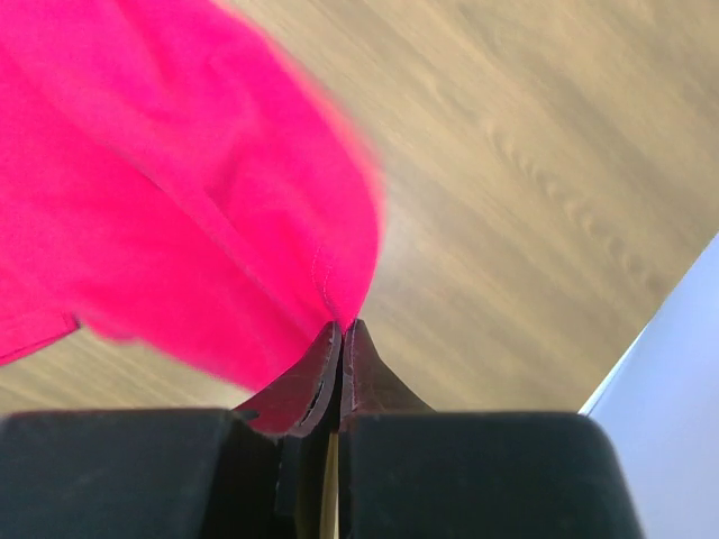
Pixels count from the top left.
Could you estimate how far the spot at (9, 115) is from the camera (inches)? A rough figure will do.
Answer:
I'd estimate 11 in.
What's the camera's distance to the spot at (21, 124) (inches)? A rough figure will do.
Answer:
About 11 in.
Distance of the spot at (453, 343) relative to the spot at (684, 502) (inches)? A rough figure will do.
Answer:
It comes to 8 in.
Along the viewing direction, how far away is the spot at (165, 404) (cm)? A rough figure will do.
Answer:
It's 33 cm away.
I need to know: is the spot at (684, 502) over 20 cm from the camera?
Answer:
yes
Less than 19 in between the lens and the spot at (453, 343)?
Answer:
yes
